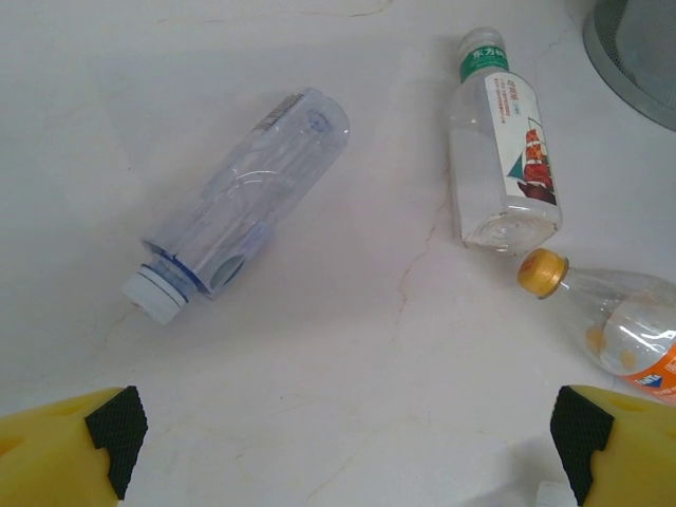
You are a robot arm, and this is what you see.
**To push the orange-capped bottle seen at 618,333 off the nearer of the photo's left and right edges, which side of it do I poke, left or right?**
Left

**To touch the green-capped bottle seen at 502,148 and then the orange-capped bottle seen at 618,333, should the gripper travel to the right or left?**
Right

**In which direction, right or left, would the green-capped bottle seen at 502,148 travel across the frame if it were brought toward the middle?**
Left

